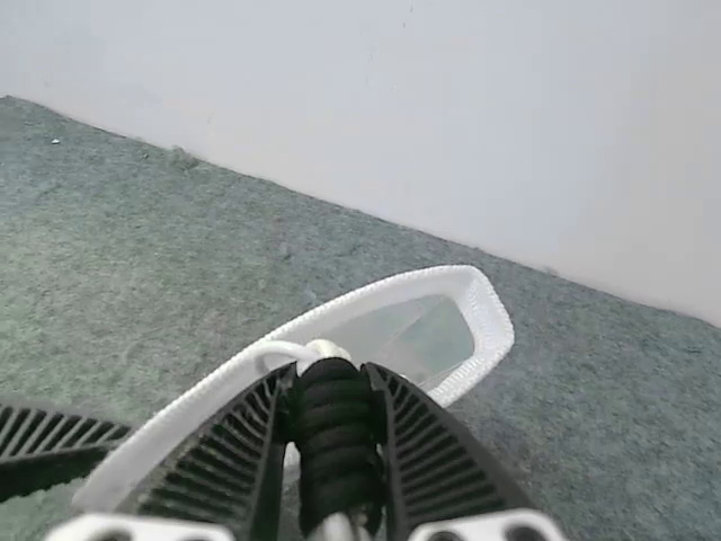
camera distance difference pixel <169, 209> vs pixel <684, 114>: 12.4 centimetres
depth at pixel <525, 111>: 40.2 centimetres
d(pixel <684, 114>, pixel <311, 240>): 30.6 centimetres
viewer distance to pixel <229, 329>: 37.9 centimetres
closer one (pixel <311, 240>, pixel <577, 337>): pixel <577, 337>
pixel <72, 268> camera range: 41.9 centimetres
